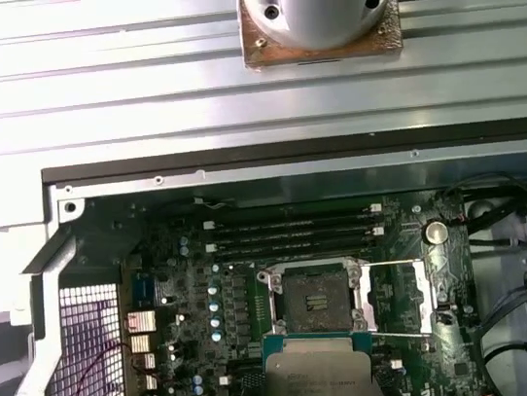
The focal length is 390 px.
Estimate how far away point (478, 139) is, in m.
0.203
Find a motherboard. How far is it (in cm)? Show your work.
Position in the image: (226, 276)
Opposite edges: (127, 322), (476, 310)
Size in the image = √((476 − 127)² + (322 − 310)²) = 349 px
True size ≈ 30.3 cm
Depth = focal length × true size / size in the image = 390 × 30.3 / 349 = 33.9 cm
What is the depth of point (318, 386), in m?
0.152
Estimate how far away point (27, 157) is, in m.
0.383
